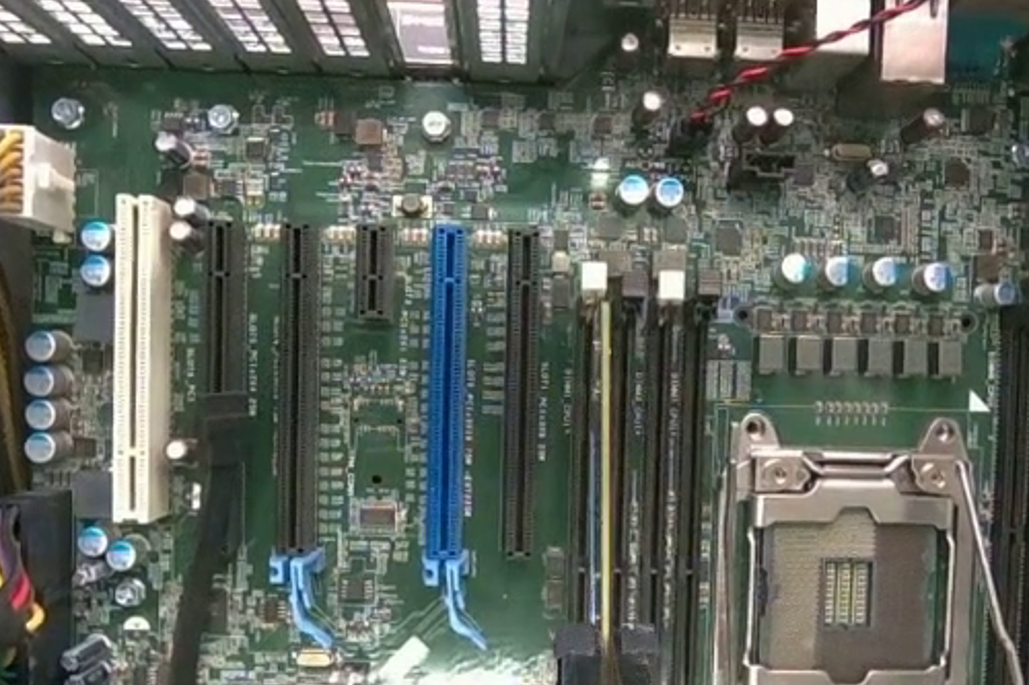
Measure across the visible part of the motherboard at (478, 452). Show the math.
Real span ~ 27.1 cm
Edges: (33, 455), (1009, 449)
Span in the image = sqrt((1009 - 33)**2 + (455 - 449)**2) = 976 px
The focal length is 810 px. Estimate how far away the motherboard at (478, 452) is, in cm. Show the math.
Distance = focal length * real span / span in the image = 810 * 27.1 / 976 = 22.5 cm
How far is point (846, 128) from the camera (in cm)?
23.2
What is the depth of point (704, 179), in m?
0.230
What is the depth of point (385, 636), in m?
0.229
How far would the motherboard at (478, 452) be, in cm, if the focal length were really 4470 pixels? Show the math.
Distance = focal length * real span / span in the image = 4470 * 27.1 / 976 = 124.1 cm
